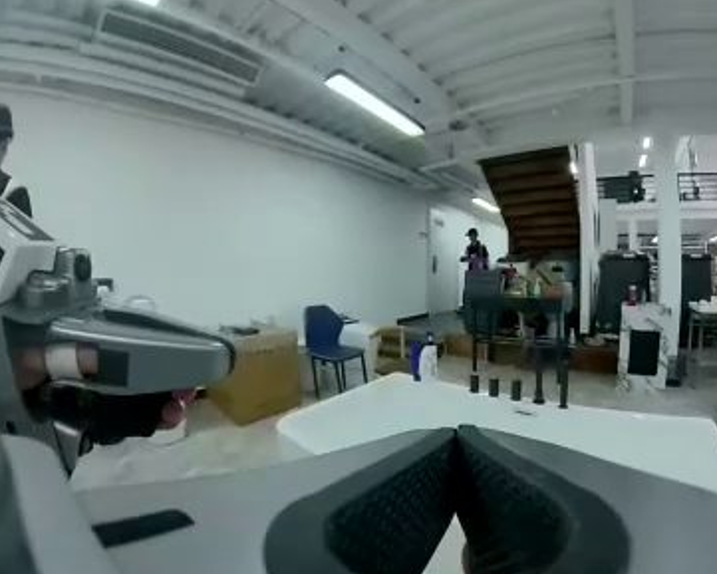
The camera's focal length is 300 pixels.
Query: How far is the point at [573, 151] from where the picture was taken? [cm] Format: JSON
Result: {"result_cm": 313}
Query: I want to know how far the point at [584, 82] is from the camera. [cm] Format: JSON
Result: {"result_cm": 169}
Query: So how far away from us is the bathtub at [616, 445] in this picture? [cm] Format: JSON
Result: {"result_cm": 67}
Query: Would the point at [475, 82] be farther from the viewpoint than the point at [279, 312]? Format: JSON
Result: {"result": false}
Query: how far away is the point at [656, 368] from the camera in this shot
[cm] Format: JSON
Result: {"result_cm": 171}
Query: Check whether the distance from the camera to the point at [541, 394] is below 44 centimeters. Format: JSON
Result: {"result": false}
Query: What depth does the camera see the point at [479, 420] at? [cm] Format: JSON
Result: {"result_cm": 103}
Query: If you measured straight from the bathtub at [616, 445] to the point at [279, 312] with a ruler, what would you get? [cm] Format: JSON
Result: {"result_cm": 321}
